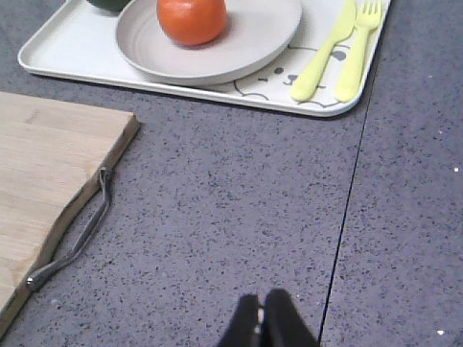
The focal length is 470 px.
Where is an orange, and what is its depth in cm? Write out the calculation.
Pixel: (192, 13)
Edge pixels: (157, 12), (226, 12)
Size in pixels = 226 - 157 = 69 px
Physical size ~ 7.0 cm
Distance from the camera = focal length * physical size / size in pixels = 470 * 7.0 / 69 = 47.7 cm
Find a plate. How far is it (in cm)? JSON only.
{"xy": [265, 8], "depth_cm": 54.9}
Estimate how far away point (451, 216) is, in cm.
35.7
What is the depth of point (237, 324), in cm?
9.6
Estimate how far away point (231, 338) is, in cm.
9.0
